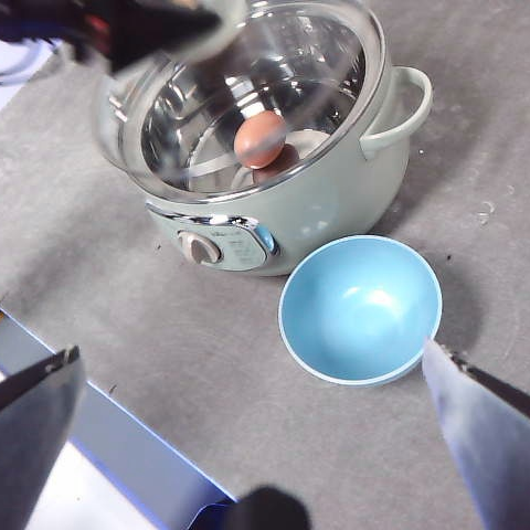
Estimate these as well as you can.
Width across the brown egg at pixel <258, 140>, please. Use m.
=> Looks like 0.05 meters.
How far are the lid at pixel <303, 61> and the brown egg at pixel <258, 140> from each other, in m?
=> I'd say 0.09 meters.
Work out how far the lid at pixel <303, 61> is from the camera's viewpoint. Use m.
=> The depth is 0.45 meters.
